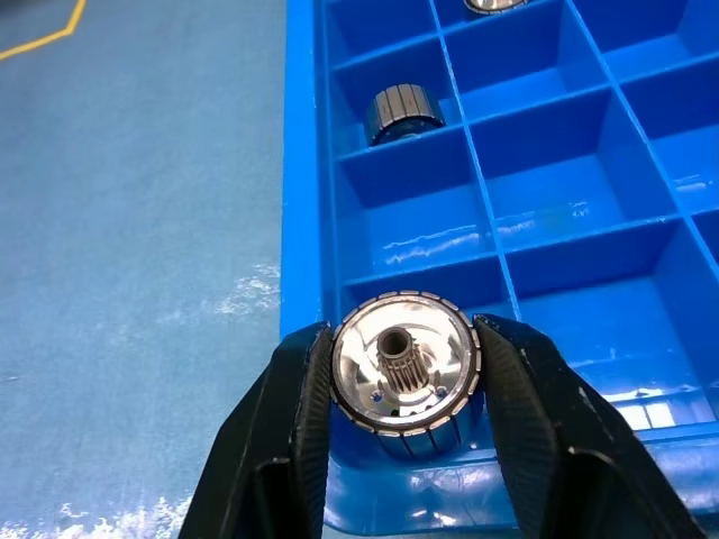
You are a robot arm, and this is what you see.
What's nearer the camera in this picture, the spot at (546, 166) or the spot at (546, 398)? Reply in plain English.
The spot at (546, 398), by the look of it.

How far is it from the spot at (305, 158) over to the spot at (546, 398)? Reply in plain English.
Just about 10.8 centimeters.

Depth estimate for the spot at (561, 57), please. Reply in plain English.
Estimated at 18.9 centimeters.

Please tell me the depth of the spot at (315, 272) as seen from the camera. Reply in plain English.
About 12.4 centimeters from the camera.

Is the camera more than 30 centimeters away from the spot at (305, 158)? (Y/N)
N.

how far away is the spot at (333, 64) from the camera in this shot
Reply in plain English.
That's 18.9 centimeters.

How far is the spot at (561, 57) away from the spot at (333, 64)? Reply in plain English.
Best guess: 9.9 centimeters.

